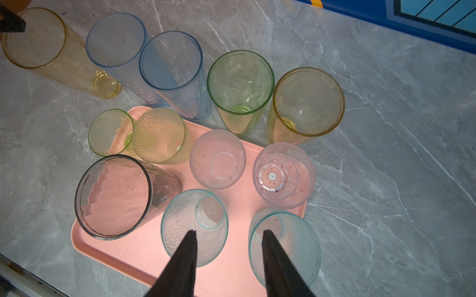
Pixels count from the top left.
In the gripper frame, the vertical correction needed to align with the tall amber tumbler at (47, 50) is ten centimetres up.
In the gripper frame, the vertical correction needed to align with the salmon-pink tray at (136, 255) is twenty-one centimetres down.
The approach-axis offset between the TCP and the salmon-pink tray at (136, 255) is twelve centimetres.
The tall amber tumbler at (47, 50) appears at a camera distance of twenty-six centimetres.
